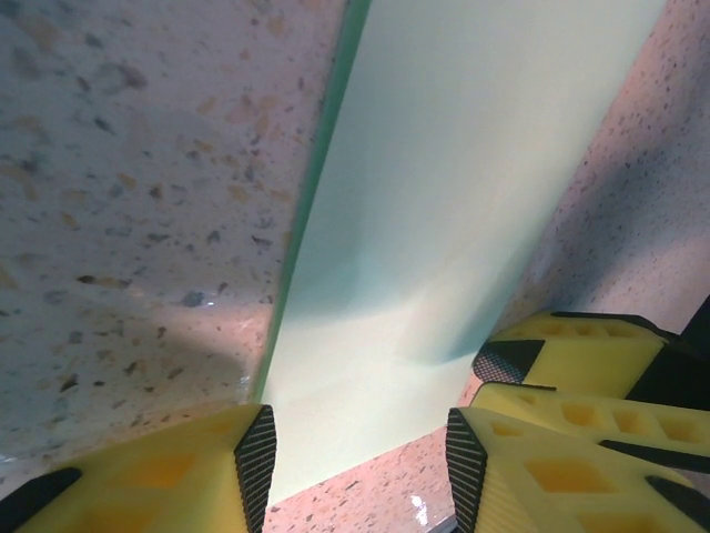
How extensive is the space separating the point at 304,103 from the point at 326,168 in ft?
0.041

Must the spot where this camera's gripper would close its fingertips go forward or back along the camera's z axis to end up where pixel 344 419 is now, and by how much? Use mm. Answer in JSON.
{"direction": "forward", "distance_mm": 34}

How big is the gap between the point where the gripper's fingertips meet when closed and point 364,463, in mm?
68

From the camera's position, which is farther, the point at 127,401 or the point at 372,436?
the point at 372,436

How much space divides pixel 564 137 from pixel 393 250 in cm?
6.3

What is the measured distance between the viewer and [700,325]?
48.7cm

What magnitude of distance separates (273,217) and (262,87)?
22 millimetres

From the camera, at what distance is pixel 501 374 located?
0.536 feet

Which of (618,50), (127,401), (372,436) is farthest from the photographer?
(372,436)

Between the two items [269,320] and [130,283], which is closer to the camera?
[130,283]

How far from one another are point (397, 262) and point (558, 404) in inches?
2.52

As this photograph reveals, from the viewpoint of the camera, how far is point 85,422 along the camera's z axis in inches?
2.94

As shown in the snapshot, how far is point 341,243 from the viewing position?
3.55 inches

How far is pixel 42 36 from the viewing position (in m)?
0.047

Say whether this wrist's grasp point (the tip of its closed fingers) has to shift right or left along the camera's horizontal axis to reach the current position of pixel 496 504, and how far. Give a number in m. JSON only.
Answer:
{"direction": "right", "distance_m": 0.020}

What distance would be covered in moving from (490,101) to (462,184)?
0.020 meters

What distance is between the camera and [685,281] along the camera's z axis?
0.339 meters

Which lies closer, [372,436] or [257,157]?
[257,157]

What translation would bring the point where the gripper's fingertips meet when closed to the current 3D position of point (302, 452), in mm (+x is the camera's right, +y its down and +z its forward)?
(-16, 19, 30)

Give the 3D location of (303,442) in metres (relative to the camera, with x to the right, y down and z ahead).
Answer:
(-0.014, 0.049, 0.120)

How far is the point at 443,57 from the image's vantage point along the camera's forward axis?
8.1cm

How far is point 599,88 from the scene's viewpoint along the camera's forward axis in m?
0.120

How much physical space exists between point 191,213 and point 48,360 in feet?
0.102

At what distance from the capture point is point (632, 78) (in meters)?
0.129

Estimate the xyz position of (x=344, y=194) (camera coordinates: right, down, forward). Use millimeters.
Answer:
(-2, -14, 84)

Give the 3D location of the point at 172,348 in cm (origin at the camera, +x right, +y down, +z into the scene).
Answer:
(-3.3, 1.5, 7.8)

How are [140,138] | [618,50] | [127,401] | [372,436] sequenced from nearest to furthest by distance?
[140,138], [127,401], [618,50], [372,436]
